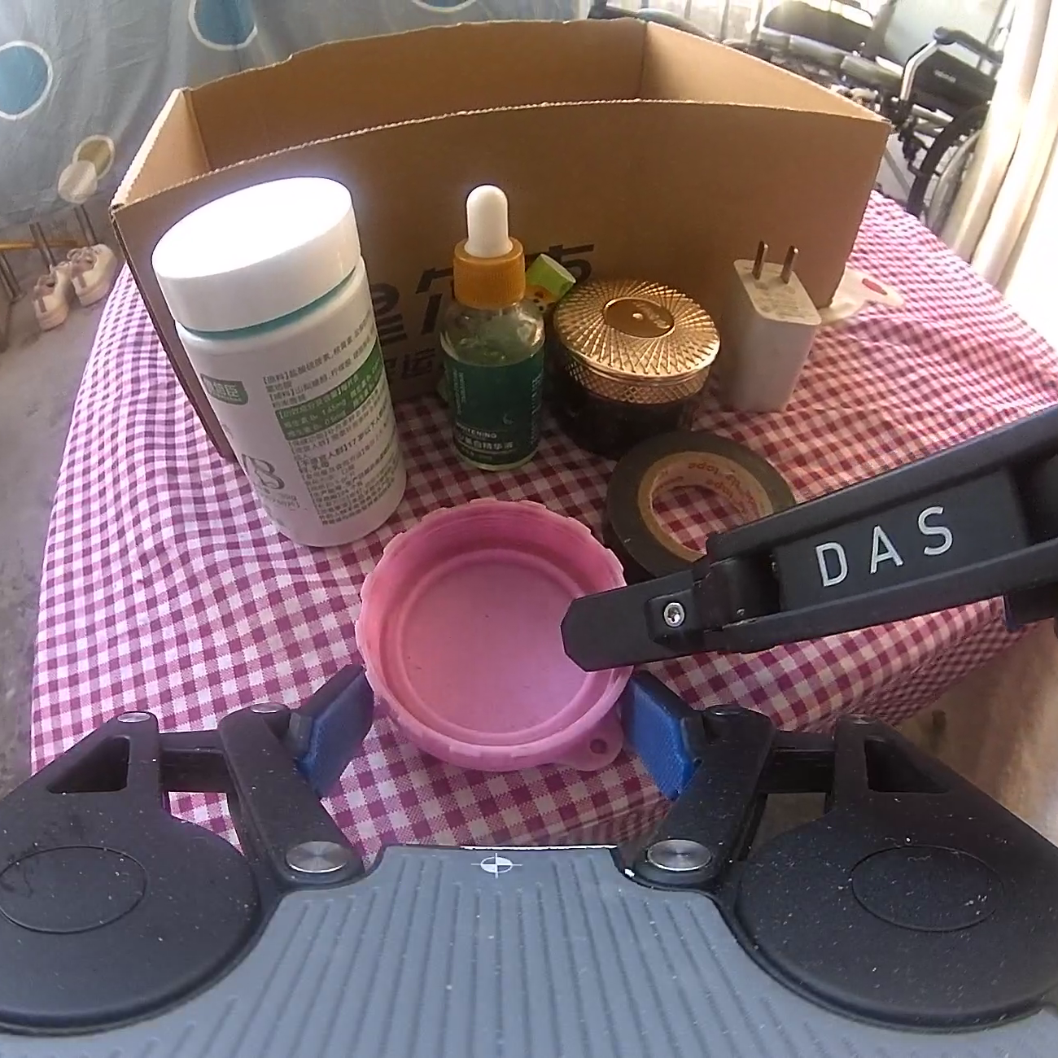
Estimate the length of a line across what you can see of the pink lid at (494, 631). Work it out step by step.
True span ≈ 6.4 cm
Edge pixels: (494, 499), (494, 771)
Span in pixels = 771 − 499 = 272 px
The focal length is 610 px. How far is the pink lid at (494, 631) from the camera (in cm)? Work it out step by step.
Distance = focal length × true span ÷ span in pixels = 610 × 6.4 ÷ 272 = 14.4 cm
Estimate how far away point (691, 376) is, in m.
0.179
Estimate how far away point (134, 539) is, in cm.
19.3
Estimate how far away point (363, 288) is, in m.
0.136
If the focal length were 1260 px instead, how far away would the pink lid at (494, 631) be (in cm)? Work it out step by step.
Distance = focal length × true span ÷ span in pixels = 1260 × 6.4 ÷ 272 = 29.6 cm
